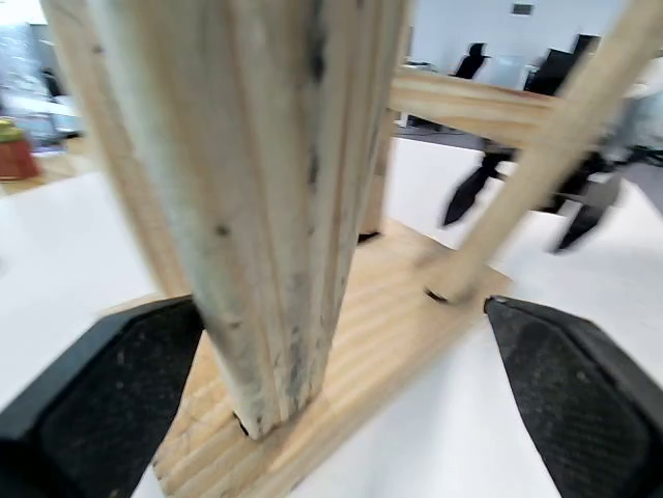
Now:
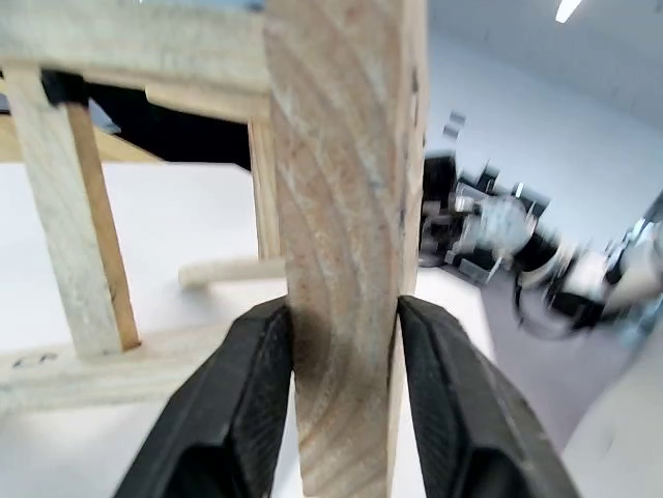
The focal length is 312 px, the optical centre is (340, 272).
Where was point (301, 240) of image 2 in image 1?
moved
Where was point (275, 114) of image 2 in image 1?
moved
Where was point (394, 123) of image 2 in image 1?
moved
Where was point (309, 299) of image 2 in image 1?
moved
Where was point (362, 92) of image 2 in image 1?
moved
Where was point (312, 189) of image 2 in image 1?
moved
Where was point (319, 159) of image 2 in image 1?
moved
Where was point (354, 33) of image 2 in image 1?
moved
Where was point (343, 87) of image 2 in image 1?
moved
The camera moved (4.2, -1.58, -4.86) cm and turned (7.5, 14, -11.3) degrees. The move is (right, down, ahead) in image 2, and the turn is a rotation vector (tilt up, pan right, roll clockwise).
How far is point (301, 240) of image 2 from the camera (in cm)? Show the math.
Same point in image 1: it moved, so can't triangulate
Depth ≈ 8.0 cm
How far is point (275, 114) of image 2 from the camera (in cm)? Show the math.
Same point in image 1: it moved, so can't triangulate
Depth ≈ 7.5 cm
